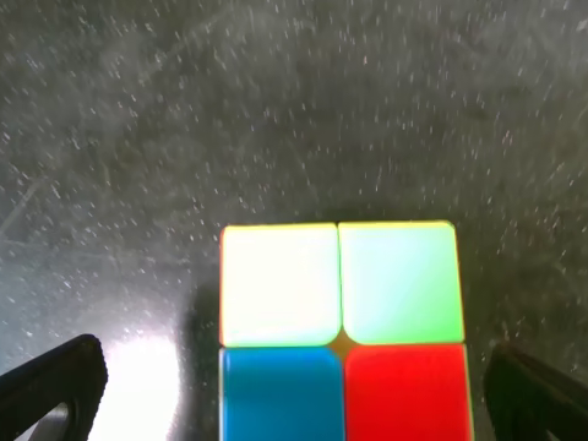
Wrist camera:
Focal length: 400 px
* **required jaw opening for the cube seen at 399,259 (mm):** 24
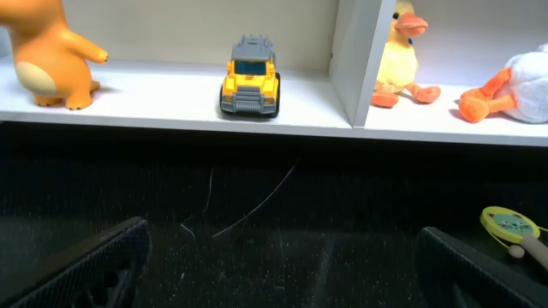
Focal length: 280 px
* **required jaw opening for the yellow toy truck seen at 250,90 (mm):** 53
